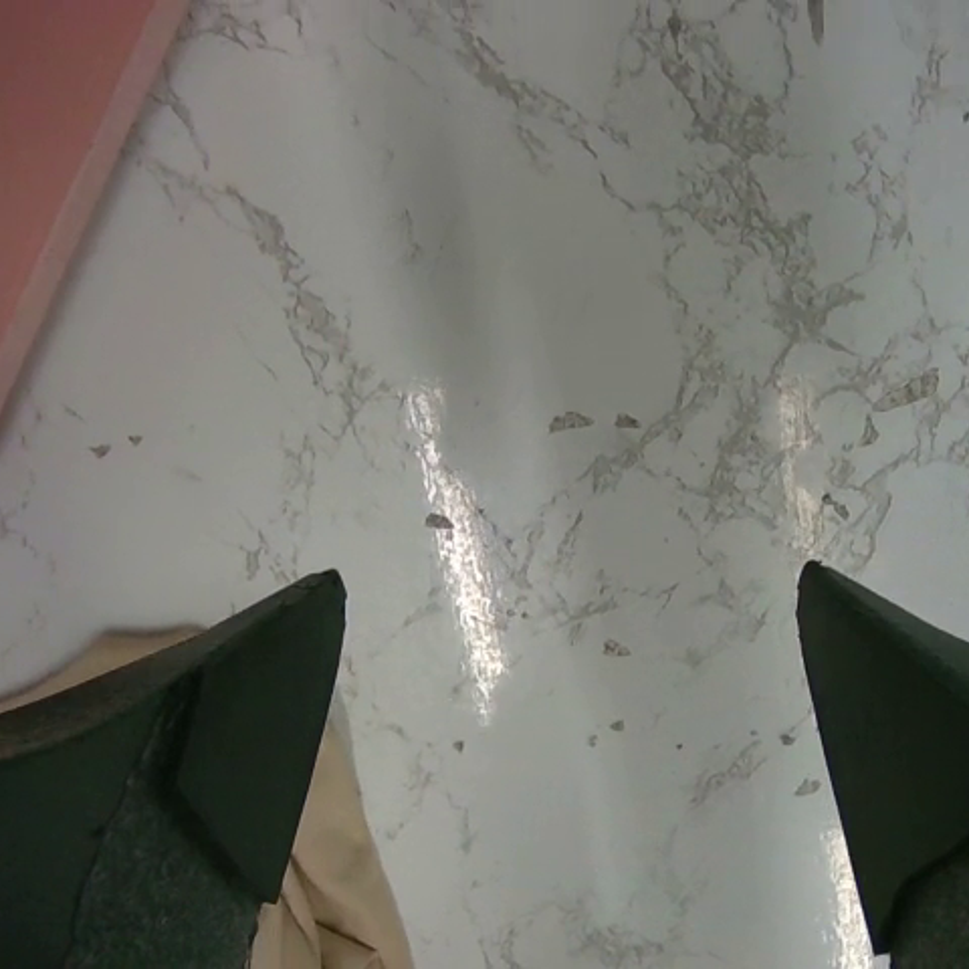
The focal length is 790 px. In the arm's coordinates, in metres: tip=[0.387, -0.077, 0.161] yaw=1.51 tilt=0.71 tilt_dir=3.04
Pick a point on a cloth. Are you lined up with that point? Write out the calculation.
Cloth: at (334, 917)
Where the gripper would land if lowered straight down: (561, 469)
Offset right in the image ≈ -0.094 m
Offset up in the image ≈ -0.181 m
Image right, in the arm's axes = (cos(yaw), sin(yaw)) = (cos(1.51), sin(1.51)) = (0.061, 0.998)
Image up, in the arm's axes = (-sin(yaw), cos(yaw)) = (-0.998, 0.061)
Move = offset right · image right + offset up · image up = -0.094 · (0.061, 0.998) + (-0.181) · (-0.998, 0.061) = (0.175, -0.105) m
New position = tip + move = (0.387, -0.077) + (0.175, -0.105) = (0.562, -0.182) m
Distance to move = √(0.175² + (-0.105)²) = 0.204 m
Lined up (within 0.02 m)? 0.204 ≥ 0.02, so no
